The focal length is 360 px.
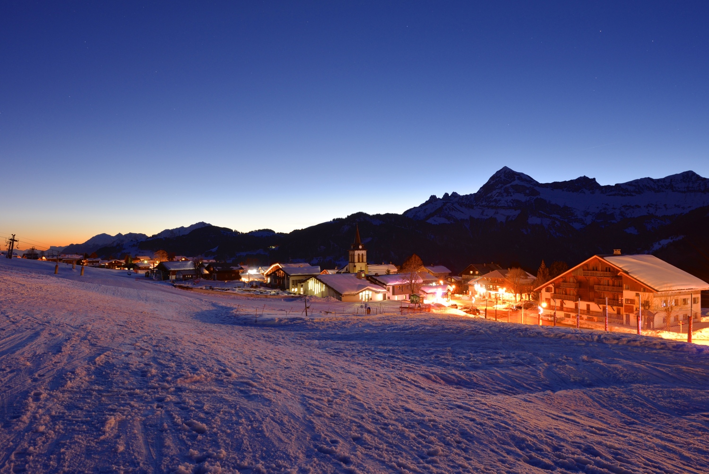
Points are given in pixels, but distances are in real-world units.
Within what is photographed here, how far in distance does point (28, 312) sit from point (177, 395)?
15699 mm

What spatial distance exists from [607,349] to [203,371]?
15.8m

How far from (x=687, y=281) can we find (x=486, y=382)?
4769 cm

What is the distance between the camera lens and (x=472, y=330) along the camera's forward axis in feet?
66.0

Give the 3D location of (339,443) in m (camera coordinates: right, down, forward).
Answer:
(-0.27, 3.75, 6.57)

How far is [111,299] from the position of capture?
29.2 metres

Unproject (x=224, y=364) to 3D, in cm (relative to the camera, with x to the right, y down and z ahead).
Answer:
(-426, 418, 1188)

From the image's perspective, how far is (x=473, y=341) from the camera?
17.7 metres

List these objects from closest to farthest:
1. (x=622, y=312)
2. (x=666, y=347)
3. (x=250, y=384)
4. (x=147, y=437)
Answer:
(x=147, y=437) < (x=250, y=384) < (x=666, y=347) < (x=622, y=312)

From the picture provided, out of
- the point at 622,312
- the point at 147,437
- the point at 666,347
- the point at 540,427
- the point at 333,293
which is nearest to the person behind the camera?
the point at 147,437

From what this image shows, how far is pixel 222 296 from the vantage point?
50.9 meters

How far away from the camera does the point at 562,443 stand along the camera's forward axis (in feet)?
22.5

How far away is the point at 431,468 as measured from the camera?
5.86 m

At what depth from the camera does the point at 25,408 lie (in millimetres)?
7434

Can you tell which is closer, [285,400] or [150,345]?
[285,400]

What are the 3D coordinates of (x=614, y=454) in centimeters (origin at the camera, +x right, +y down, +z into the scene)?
(471, 394, 656)

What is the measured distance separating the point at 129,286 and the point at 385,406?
158ft

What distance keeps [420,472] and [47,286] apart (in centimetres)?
3588

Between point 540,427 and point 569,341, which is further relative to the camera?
point 569,341

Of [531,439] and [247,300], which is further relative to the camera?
[247,300]

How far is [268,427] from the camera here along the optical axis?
7.04 m

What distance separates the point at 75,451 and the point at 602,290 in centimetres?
5341

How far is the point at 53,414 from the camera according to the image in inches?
283
